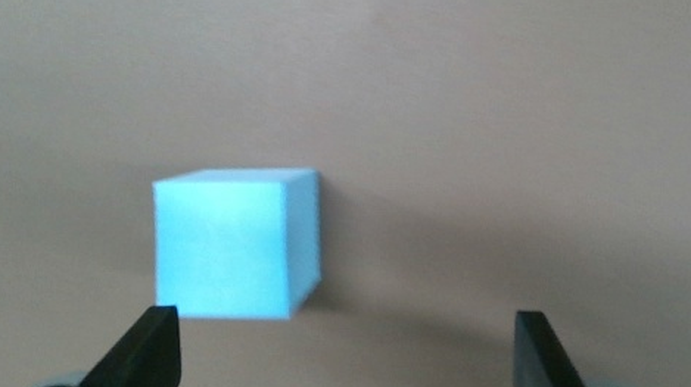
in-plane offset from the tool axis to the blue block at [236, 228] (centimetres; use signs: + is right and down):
[-5.4, -0.1]
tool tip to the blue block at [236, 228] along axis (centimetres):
8.1
